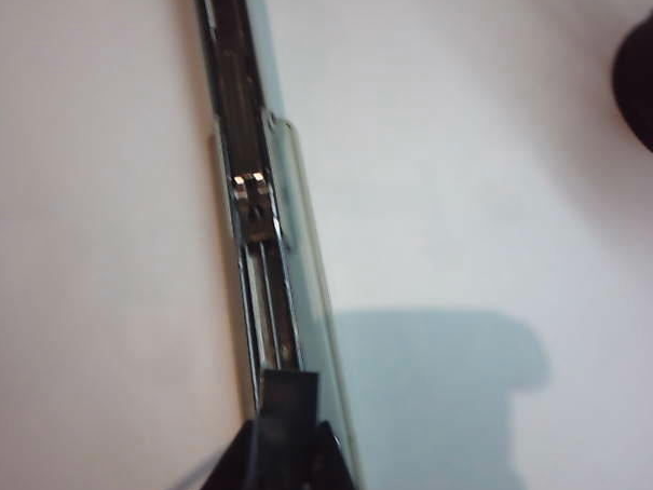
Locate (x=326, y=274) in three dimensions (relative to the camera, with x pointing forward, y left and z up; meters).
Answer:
(0.193, 0.000, -0.012)

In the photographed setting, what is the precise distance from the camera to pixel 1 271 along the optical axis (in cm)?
20.2

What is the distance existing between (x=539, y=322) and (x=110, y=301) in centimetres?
16.5

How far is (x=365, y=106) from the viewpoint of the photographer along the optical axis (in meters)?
0.215

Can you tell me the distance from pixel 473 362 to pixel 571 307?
4.3 cm

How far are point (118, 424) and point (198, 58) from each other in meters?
0.160

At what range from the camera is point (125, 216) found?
0.206 m

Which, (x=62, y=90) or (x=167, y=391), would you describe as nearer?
(x=167, y=391)

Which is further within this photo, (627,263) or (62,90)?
(62,90)

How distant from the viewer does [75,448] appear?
179 mm

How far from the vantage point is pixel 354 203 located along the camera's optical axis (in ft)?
0.661

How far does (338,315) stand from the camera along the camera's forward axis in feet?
0.617

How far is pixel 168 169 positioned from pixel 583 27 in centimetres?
19.5

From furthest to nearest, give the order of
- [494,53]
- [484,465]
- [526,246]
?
[494,53] → [526,246] → [484,465]

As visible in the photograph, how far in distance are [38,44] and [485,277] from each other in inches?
9.13

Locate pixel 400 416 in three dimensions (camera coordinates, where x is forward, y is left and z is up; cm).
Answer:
(17.6, -2.7, -6.1)

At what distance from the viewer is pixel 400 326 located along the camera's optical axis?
0.185 meters

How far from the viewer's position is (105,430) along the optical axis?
0.181 meters

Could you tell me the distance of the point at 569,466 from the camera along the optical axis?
167 millimetres

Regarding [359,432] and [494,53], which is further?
[494,53]

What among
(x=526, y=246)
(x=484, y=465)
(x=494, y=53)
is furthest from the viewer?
(x=494, y=53)

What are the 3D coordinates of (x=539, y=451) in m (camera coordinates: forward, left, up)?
(0.169, -0.073, -0.071)

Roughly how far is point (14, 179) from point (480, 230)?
19.9 centimetres
